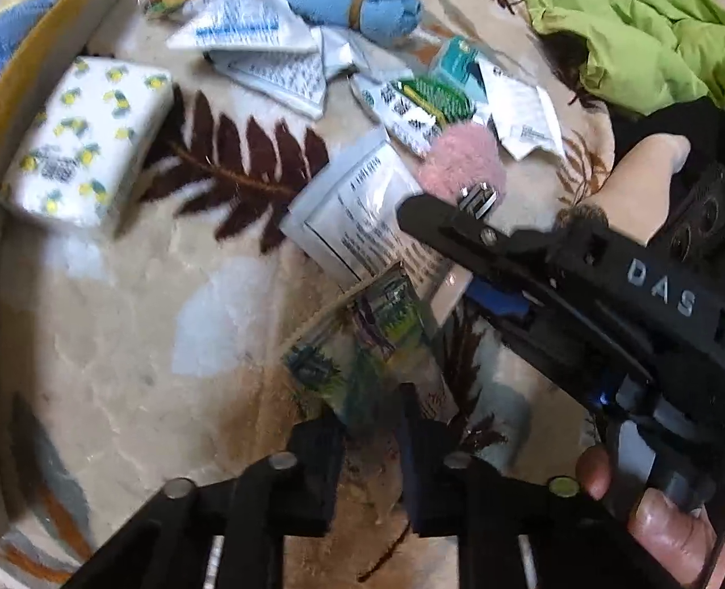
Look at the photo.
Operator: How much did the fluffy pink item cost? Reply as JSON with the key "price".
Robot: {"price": "can't tell from the photo"}
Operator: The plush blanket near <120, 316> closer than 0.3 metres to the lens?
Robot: Yes.
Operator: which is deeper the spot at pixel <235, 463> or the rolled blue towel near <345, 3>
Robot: rolled blue towel near <345, 3>
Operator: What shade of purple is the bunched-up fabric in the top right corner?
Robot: The fabric in the top right corner is bright lime green, not purple.
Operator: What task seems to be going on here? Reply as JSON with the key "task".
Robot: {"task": "using a gripper to pick up or move a small packet among scattered items"}
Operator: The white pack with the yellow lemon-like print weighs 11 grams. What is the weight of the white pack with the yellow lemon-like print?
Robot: 11 grams
